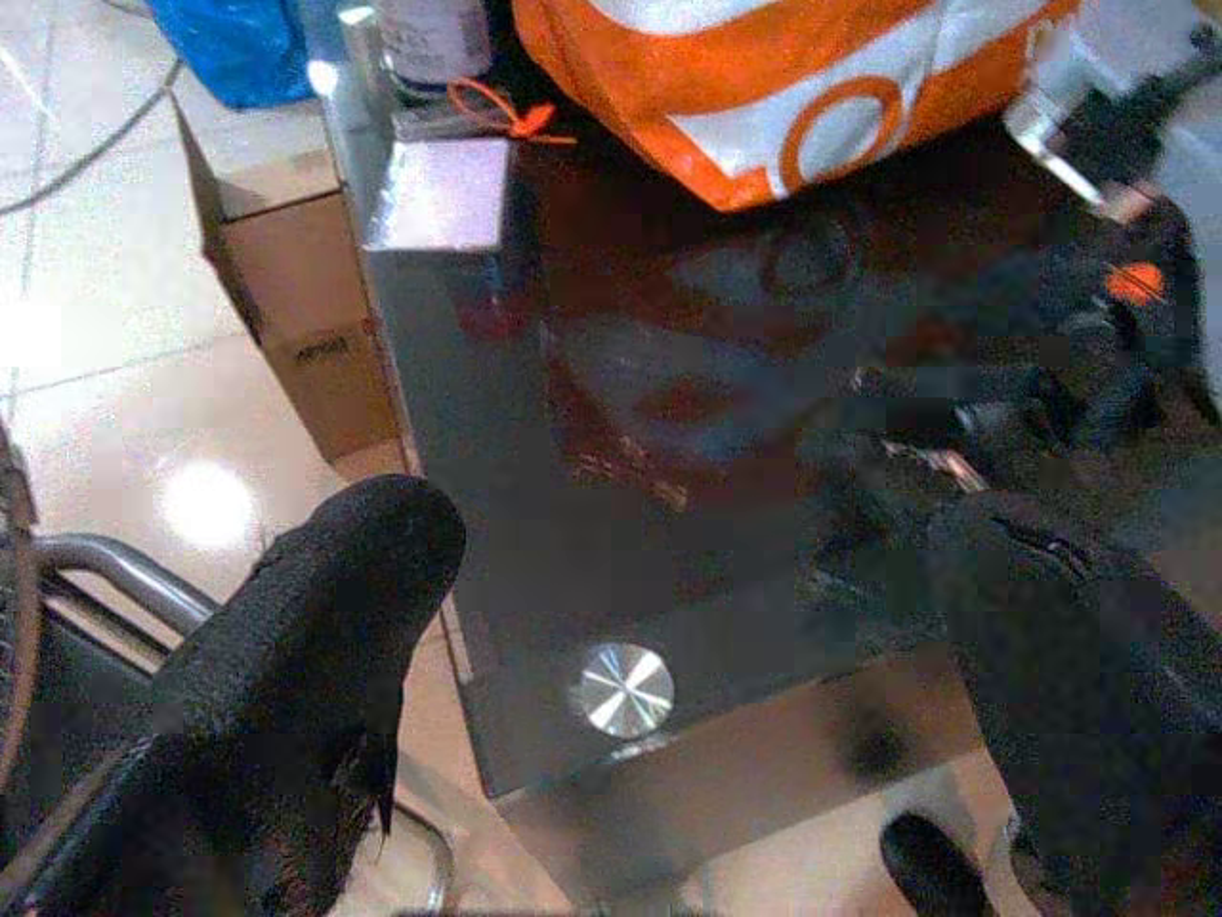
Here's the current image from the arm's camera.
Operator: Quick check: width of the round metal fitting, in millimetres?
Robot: 31 millimeters
